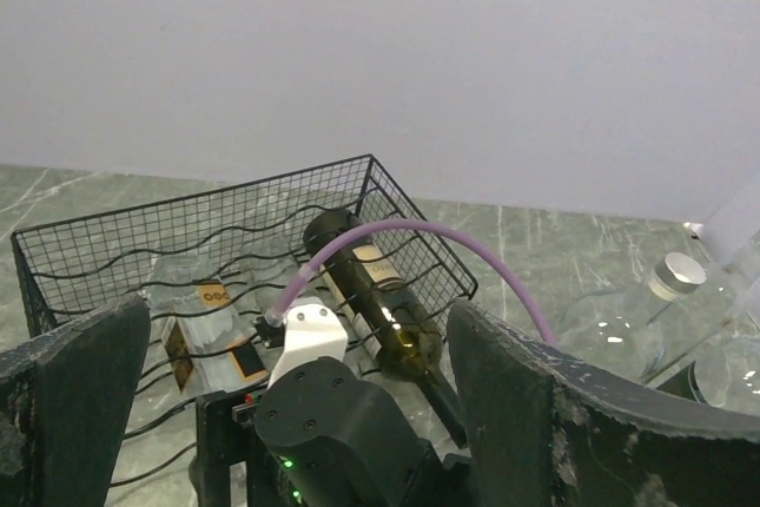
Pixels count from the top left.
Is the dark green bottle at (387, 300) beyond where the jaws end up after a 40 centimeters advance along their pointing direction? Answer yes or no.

no

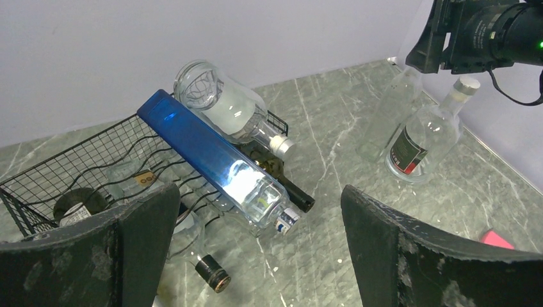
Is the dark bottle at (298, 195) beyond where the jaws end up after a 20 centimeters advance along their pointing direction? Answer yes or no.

no

